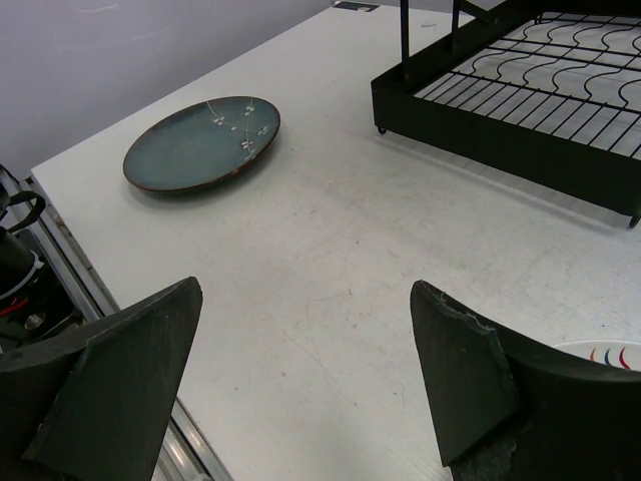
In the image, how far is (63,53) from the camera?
62.1 cm

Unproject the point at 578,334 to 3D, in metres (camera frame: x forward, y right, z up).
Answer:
(0.273, 0.181, -0.062)

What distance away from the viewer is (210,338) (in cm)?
33.3

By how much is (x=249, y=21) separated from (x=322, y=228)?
618mm

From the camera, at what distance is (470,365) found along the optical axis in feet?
0.30

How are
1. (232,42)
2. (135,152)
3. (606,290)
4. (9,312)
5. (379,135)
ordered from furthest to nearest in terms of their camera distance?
1. (232,42)
2. (135,152)
3. (379,135)
4. (9,312)
5. (606,290)

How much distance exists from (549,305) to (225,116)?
1.559ft

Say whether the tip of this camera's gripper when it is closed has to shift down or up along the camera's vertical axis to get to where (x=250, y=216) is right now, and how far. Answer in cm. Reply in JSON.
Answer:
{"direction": "up", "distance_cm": 4.9}

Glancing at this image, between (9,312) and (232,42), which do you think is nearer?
(9,312)

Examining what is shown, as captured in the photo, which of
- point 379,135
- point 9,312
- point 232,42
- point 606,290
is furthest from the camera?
point 232,42

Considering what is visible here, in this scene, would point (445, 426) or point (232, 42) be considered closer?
point (445, 426)

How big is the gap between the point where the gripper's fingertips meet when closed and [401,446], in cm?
15.9

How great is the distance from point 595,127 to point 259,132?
383 mm

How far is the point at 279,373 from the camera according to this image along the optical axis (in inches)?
11.78

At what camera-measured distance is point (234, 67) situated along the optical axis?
0.72 metres

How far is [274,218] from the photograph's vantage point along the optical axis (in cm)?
41.8

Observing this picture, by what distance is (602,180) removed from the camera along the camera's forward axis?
30.2 cm

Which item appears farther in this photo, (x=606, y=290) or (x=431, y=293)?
(x=606, y=290)

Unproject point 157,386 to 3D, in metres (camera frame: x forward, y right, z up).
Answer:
(0.111, -0.047, -0.040)

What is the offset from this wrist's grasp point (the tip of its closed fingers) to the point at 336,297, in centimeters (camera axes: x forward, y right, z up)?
(18.6, 1.9, -2.7)

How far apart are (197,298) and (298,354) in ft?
0.57

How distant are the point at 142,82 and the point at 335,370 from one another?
0.67 metres

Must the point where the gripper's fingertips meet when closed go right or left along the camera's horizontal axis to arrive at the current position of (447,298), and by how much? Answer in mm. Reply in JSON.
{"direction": "right", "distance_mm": 46}

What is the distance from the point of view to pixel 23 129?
0.63 metres

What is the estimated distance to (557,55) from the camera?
1.646 feet

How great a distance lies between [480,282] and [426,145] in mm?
197

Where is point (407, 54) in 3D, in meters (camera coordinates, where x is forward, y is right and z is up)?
(0.447, 0.099, 0.220)
